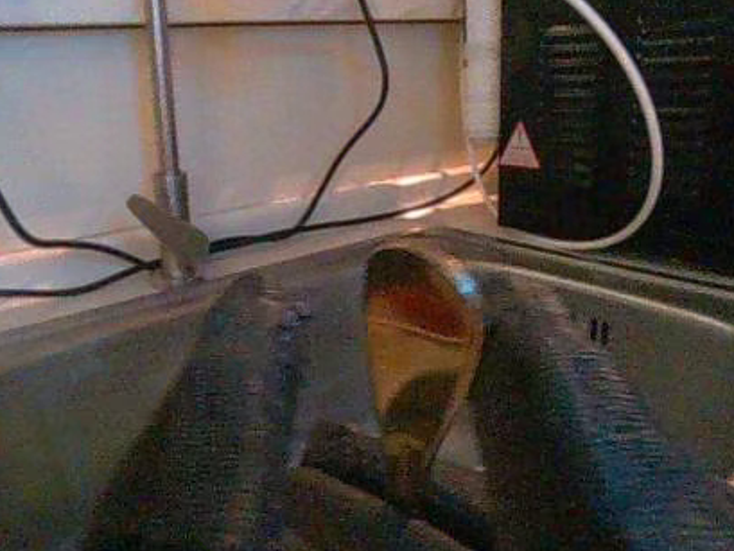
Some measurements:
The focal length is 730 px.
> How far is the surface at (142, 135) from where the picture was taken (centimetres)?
The surface at (142, 135) sits about 58.1 centimetres away.
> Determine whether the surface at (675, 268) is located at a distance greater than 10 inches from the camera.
yes
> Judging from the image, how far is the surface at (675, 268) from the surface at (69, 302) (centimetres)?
approx 47.7 centimetres
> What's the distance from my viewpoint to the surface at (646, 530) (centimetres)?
It's about 6.1 centimetres away.
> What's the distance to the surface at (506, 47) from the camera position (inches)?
Maybe 26.4 inches.
